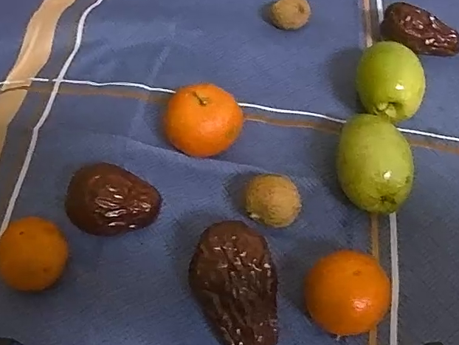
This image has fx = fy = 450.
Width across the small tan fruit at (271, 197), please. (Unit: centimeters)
~2.5 centimeters
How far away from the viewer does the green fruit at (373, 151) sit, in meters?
~0.192 meters
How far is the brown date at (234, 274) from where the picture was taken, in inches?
~7.0 inches
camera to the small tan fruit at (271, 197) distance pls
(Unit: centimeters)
~20.0 centimeters
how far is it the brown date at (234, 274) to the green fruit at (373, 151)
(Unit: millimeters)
~83 millimeters
